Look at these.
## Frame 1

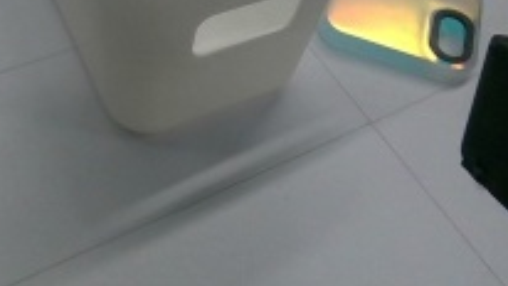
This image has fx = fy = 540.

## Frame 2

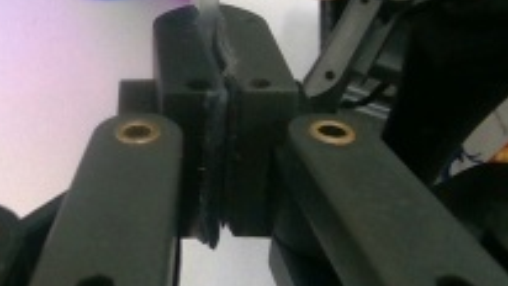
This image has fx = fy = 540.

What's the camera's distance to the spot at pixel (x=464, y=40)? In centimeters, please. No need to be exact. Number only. 33
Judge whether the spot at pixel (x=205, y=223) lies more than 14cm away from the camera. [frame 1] Yes.
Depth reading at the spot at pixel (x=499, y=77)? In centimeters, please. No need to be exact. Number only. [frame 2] 37
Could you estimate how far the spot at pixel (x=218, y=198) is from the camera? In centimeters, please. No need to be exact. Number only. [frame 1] 21
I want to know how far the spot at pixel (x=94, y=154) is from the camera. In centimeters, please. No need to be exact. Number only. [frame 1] 21
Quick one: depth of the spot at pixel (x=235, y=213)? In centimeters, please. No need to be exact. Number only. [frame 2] 10
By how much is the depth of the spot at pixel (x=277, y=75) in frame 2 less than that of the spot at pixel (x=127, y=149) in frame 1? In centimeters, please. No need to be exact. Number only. 12
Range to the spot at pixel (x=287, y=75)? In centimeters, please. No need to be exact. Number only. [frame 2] 9
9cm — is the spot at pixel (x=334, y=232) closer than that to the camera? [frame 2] Yes.
